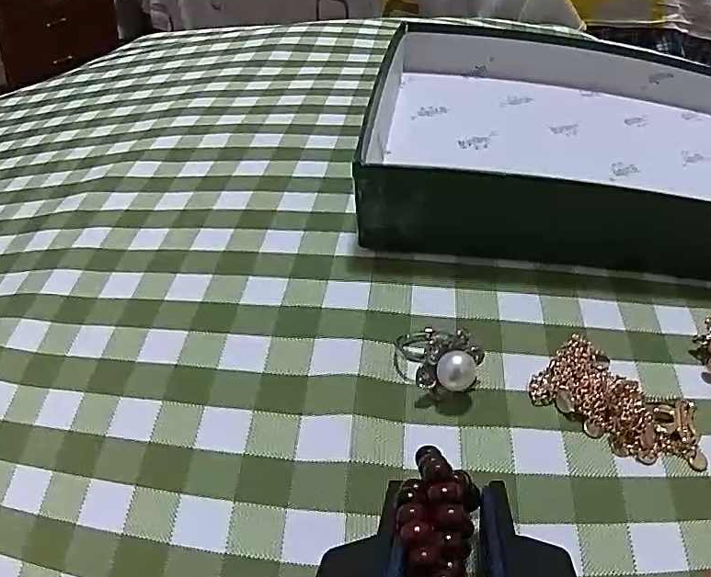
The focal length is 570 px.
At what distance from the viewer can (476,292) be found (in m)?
0.19

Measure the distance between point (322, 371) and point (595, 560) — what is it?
0.302 ft

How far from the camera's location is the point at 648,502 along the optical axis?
0.410 feet

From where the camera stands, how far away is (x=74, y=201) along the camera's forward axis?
9.85 inches

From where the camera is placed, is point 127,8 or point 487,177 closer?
point 487,177

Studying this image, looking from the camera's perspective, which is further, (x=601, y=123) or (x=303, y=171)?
(x=601, y=123)

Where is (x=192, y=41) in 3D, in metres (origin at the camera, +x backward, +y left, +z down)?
(-0.438, 0.143, -0.211)

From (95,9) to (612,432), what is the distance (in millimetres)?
2150

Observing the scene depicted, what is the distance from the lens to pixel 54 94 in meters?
0.39

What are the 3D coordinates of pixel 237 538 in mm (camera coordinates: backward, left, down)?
(-125, 30, 59)

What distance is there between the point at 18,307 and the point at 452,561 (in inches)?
7.34

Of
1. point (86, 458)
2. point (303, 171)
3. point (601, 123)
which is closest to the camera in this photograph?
point (86, 458)

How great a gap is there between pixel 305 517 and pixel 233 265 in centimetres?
10.4

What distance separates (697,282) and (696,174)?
0.10m

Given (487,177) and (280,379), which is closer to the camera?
(280,379)

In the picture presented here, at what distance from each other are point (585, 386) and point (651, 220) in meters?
0.07

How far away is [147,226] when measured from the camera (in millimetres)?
230

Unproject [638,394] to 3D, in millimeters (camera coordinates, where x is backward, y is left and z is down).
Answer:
(-151, -83, 30)

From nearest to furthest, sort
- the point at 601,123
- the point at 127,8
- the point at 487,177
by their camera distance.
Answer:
the point at 487,177, the point at 601,123, the point at 127,8

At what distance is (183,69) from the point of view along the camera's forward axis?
39.2cm

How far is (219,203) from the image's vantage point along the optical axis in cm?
23.9

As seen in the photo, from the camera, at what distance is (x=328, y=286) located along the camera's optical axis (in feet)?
0.64

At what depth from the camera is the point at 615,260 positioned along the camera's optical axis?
7.77 inches
